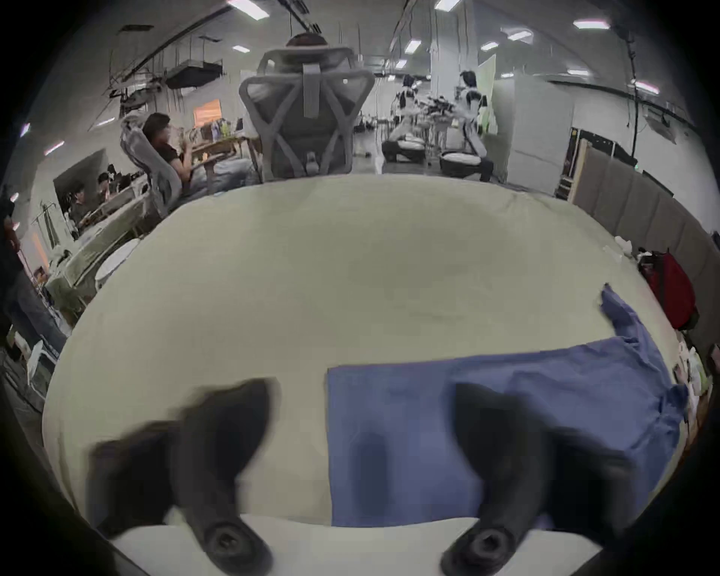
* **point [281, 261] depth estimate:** 32.8 cm.
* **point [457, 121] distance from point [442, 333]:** 314.3 cm.
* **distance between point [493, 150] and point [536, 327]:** 356.2 cm.
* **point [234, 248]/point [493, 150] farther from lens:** Point [493, 150].
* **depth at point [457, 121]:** 205.7 cm.
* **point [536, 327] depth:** 21.2 cm.
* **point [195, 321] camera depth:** 23.8 cm.
